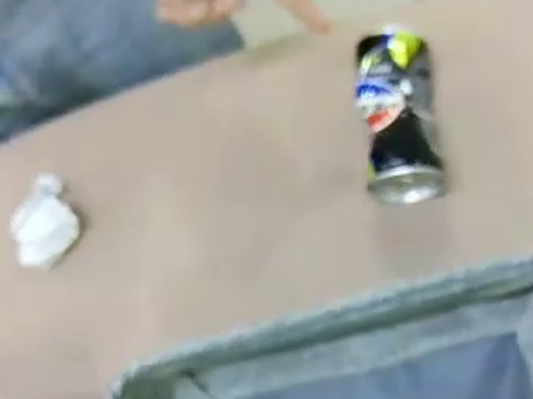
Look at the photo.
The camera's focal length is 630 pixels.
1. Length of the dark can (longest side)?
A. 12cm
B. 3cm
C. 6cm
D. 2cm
A
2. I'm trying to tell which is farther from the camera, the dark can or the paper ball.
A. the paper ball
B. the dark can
A
